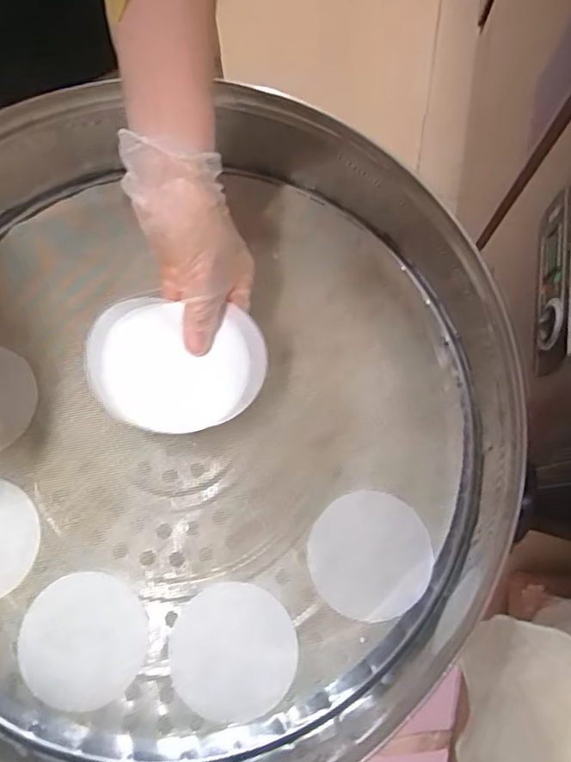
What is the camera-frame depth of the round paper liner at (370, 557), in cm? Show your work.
Opposite edges: (370, 490), (370, 623)
Real size across the line of sight ~ 10.5 cm
Size in the image = 623 - 490 = 133 px
Focal length ~ 530 px
Depth = focal length * real size / size in the image = 530 * 10.5 / 133 = 41.8 cm
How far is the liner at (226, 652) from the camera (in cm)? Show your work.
Opposite edges: (233, 581), (233, 723)
Real size across the line of sight ~ 10.9 cm
Size in the image = 723 - 581 = 142 px
Depth = focal length * real size / size in the image = 530 * 10.9 / 142 = 40.7 cm
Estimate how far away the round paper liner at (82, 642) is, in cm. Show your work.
Opposite edges: (82, 571), (82, 713)
Real size across the line of sight ~ 10.9 cm
Size in the image = 713 - 571 = 142 px
Depth = focal length * real size / size in the image = 530 * 10.9 / 142 = 40.7 cm
